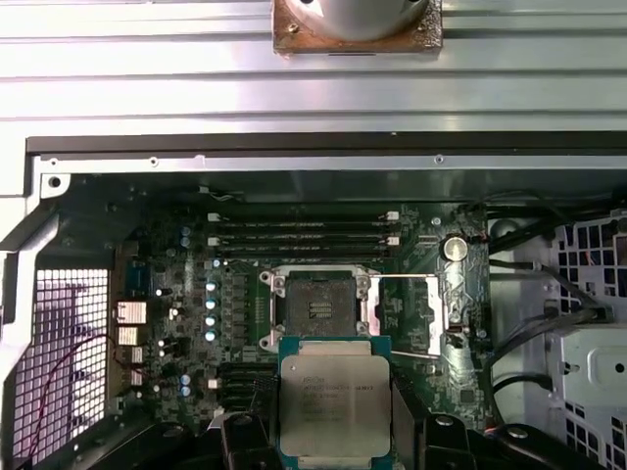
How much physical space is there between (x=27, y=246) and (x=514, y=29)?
43.3 centimetres

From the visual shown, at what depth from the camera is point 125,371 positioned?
0.312 m

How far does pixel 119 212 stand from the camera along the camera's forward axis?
0.867 ft

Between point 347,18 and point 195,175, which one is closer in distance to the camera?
point 195,175

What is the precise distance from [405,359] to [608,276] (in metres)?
0.161

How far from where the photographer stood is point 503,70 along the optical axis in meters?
0.366

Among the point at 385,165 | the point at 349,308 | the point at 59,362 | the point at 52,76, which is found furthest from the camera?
the point at 52,76

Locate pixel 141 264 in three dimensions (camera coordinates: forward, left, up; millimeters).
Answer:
(333, 146, -22)

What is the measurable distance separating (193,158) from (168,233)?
0.166 meters

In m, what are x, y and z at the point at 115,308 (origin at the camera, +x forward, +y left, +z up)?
(0.302, 0.154, -0.055)

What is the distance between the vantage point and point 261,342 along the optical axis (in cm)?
32.6

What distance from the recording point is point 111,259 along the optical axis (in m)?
0.301

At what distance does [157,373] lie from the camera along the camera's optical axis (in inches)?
12.73

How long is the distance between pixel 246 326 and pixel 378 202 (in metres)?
0.153

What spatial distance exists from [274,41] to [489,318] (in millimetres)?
314

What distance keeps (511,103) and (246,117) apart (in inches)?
9.88

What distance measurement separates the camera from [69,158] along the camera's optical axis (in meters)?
0.189

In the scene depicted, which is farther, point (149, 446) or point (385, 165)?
point (385, 165)

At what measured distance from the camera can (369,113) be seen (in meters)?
0.365

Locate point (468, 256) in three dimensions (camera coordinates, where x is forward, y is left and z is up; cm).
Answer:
(32.9, -13.4, -1.4)

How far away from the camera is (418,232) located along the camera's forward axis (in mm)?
332

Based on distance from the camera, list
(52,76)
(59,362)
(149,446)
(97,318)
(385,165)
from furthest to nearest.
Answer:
(52,76) > (97,318) > (59,362) > (385,165) > (149,446)

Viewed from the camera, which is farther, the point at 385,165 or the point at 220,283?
the point at 220,283
